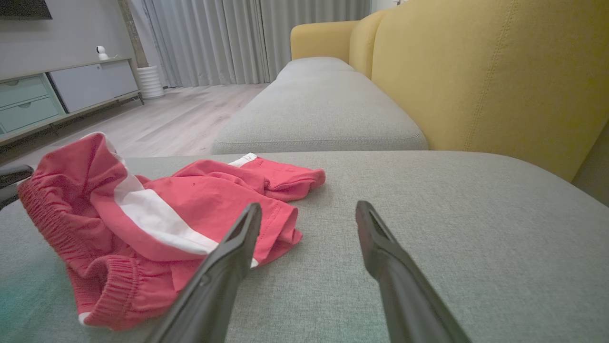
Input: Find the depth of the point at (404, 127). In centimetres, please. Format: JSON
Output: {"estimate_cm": 57.5}
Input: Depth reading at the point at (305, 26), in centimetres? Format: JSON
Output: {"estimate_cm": 250.3}
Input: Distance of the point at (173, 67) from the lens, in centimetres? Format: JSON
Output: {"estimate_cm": 347.7}
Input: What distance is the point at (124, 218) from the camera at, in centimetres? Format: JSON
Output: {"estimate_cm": 18.0}
